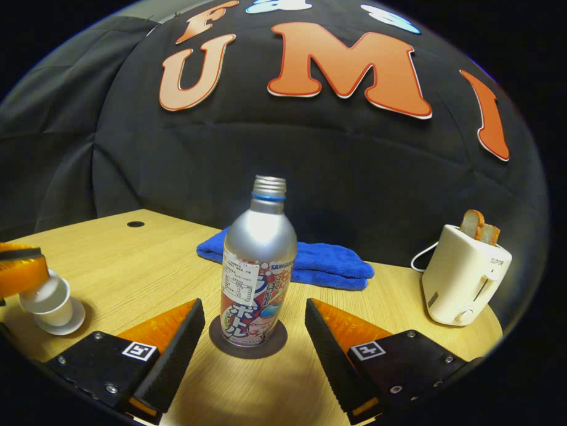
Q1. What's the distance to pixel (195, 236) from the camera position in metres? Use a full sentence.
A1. In camera coordinates, pixel (195, 236) has a depth of 0.413m.

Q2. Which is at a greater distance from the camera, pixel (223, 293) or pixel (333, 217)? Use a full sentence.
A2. Comparing how far pixel (223, 293) and pixel (333, 217) are from the camera, the farther is pixel (333, 217).

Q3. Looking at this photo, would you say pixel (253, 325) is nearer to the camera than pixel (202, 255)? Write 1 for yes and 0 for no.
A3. 1

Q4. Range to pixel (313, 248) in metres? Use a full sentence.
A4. Along the camera's viewing axis, pixel (313, 248) is 0.395m out.

